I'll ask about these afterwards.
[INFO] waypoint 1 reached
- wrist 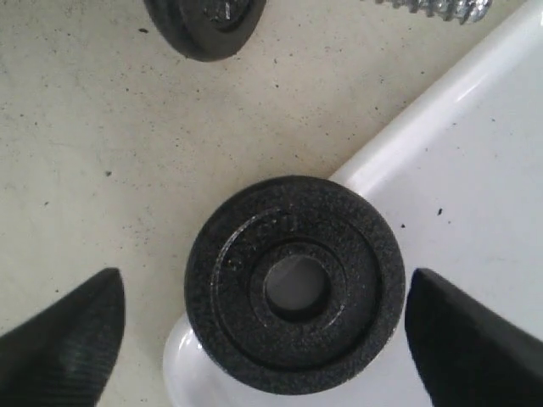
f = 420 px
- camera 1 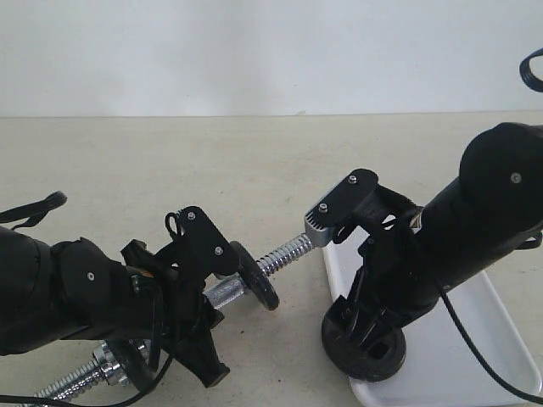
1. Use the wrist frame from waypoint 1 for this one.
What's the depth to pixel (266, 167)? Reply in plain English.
From the look of it, pixel (266, 167) is 190 mm from the camera.
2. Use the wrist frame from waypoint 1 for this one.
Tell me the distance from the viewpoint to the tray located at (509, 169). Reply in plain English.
The distance from the camera to the tray located at (509, 169) comes out to 186 mm.
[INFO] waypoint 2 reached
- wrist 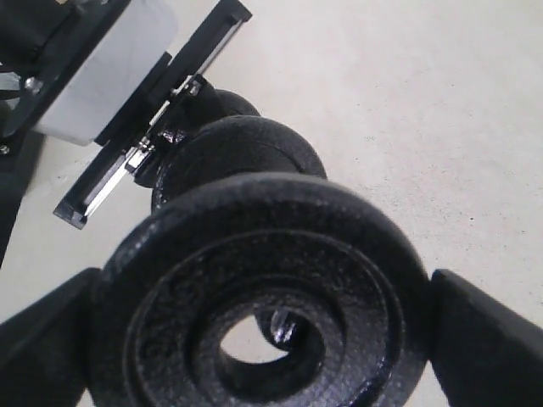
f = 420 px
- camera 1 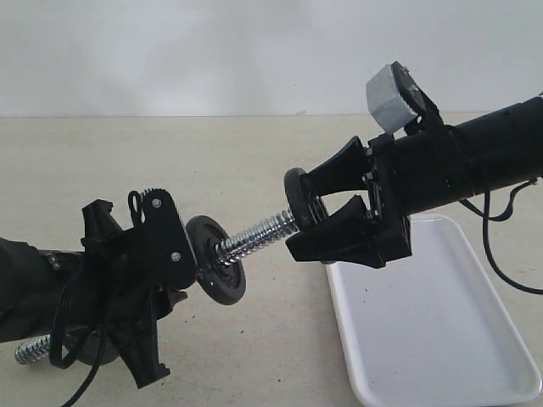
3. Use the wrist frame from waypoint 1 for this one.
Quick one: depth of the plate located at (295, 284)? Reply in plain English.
From the lens, the plate located at (295, 284) is about 183 mm away.
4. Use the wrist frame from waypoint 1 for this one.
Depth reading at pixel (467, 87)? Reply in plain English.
Relative to the camera, pixel (467, 87) sits at a depth of 183 mm.
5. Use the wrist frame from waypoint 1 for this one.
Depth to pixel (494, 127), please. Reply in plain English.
The range from the camera to pixel (494, 127) is 186 mm.
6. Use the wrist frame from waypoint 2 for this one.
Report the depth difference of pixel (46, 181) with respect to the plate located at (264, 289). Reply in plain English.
The difference in camera distance, pixel (46, 181) minus the plate located at (264, 289), is 351 mm.
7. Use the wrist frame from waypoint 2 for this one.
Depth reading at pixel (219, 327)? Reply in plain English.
In camera coordinates, pixel (219, 327) has a depth of 88 mm.
